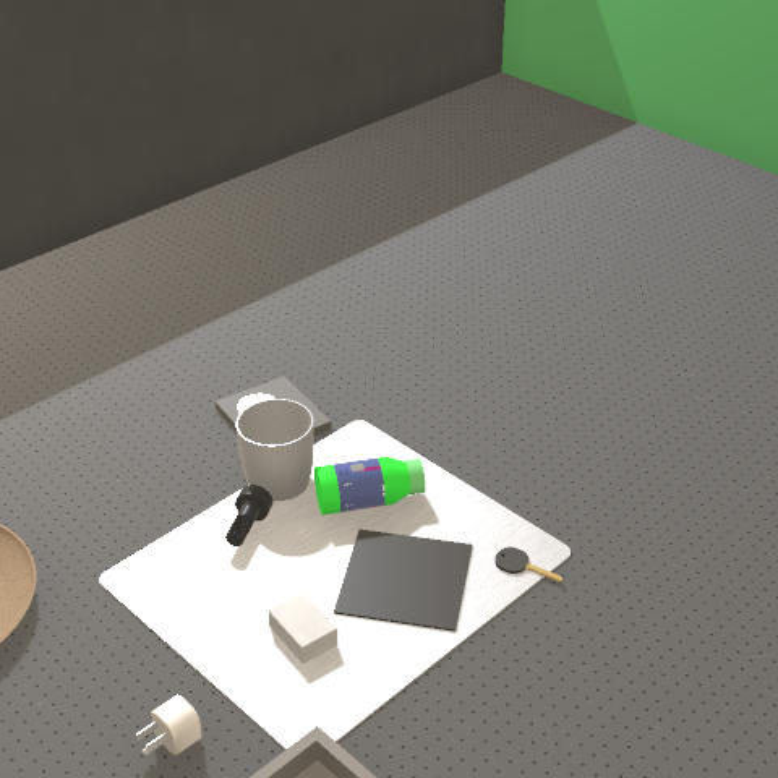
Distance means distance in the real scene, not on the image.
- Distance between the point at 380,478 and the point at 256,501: 0.108 metres
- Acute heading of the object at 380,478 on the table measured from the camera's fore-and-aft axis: 77°
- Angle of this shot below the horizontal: 36°
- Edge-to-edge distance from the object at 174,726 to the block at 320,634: 0.098 metres
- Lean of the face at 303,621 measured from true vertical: 90°
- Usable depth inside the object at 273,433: 0.065 metres
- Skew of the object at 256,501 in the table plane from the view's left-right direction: 74°
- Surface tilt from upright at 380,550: 90°
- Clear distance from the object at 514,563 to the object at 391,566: 0.020 metres
